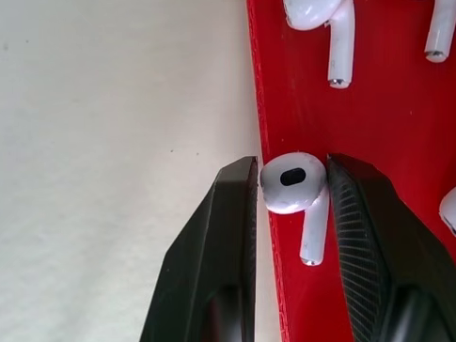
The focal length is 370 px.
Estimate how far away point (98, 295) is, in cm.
11.7
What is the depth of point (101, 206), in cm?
11.7
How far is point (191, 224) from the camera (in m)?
0.071
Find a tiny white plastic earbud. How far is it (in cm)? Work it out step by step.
Pixel: (294, 178)
Opposite edges: (275, 213), (328, 205)
Apparent size = sqrt((328 - 275)^2 + (213 - 205)^2) = 54 px
True size: about 1.4 cm
Distance = focal length * true size / apparent size = 370 * 1.4 / 54 = 9.6 cm
